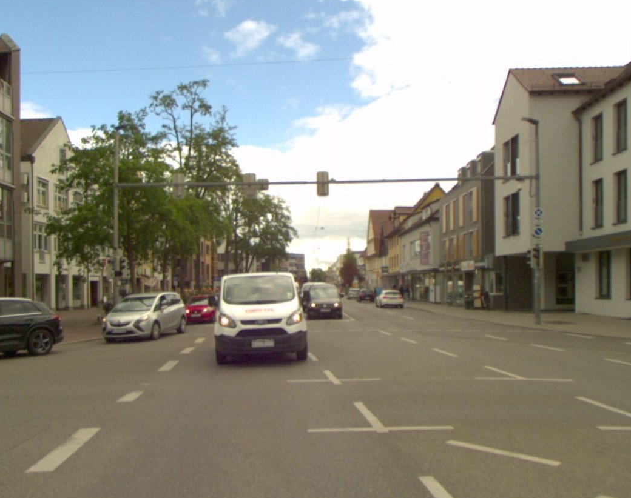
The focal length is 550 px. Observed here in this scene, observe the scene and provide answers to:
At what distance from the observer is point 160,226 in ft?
86.5

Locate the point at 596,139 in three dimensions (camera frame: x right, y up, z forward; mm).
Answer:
(13609, 5240, 28871)

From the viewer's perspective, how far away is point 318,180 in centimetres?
2344

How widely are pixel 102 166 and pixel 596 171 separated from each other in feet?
78.8

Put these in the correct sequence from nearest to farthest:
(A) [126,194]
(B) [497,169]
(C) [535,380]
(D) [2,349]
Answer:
(C) [535,380]
(D) [2,349]
(A) [126,194]
(B) [497,169]

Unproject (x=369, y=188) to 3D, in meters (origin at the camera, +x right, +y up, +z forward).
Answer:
(2.08, 2.38, 23.00)

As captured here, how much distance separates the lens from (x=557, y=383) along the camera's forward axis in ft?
32.2

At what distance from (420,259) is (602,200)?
30.9m

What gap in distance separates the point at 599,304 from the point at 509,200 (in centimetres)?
804

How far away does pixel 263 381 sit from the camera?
9893 millimetres

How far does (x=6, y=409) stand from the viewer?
785 centimetres

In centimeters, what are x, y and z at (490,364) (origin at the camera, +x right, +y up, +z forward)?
(377, -258, 1233)

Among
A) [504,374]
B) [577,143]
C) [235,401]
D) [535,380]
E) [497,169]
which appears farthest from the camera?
[497,169]

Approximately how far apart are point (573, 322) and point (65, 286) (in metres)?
41.6

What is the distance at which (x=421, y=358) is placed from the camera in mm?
13105

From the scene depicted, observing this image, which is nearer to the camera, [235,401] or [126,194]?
[235,401]

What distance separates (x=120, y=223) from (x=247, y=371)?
18715 millimetres

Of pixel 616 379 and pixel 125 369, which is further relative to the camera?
pixel 125 369

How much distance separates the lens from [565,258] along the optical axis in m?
34.9

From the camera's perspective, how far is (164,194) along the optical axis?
27698 millimetres

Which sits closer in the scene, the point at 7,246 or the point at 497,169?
the point at 7,246

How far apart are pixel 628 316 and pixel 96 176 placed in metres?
25.2

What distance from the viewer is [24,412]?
7.67m
